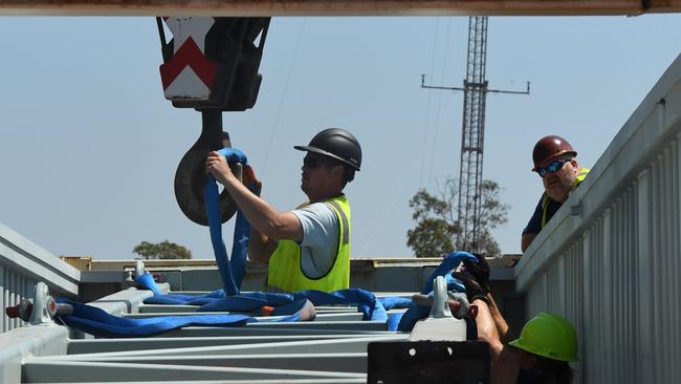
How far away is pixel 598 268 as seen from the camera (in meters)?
6.34

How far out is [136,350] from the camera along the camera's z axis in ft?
19.1

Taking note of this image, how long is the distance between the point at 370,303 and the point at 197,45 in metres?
3.63

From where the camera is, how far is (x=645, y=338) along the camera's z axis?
210 inches

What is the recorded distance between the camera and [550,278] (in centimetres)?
791

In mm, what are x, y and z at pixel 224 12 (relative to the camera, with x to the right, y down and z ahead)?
(-338, -525, 4383)

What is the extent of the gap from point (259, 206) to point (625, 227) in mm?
2232

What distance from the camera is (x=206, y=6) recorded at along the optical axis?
4344 millimetres

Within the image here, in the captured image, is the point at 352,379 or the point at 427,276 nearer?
the point at 352,379

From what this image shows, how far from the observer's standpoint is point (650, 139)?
200 inches

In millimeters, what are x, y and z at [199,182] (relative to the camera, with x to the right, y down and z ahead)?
(-887, -63, 9445)

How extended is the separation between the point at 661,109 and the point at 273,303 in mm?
2893

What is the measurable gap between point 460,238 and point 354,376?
1555 inches

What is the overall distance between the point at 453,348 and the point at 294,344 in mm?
1818

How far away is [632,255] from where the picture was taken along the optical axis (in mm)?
5664

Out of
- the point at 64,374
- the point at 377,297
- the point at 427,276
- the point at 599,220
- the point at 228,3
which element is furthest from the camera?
the point at 427,276

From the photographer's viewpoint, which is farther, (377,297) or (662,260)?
(377,297)

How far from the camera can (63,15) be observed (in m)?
4.44

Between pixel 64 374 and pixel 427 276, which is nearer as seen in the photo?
pixel 64 374

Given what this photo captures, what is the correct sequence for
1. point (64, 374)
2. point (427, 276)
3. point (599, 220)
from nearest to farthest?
point (64, 374) → point (599, 220) → point (427, 276)

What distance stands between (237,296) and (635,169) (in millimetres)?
2643

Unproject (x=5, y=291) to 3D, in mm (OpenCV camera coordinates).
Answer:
(-1821, 539, 8164)

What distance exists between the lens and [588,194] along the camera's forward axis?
6.38 m
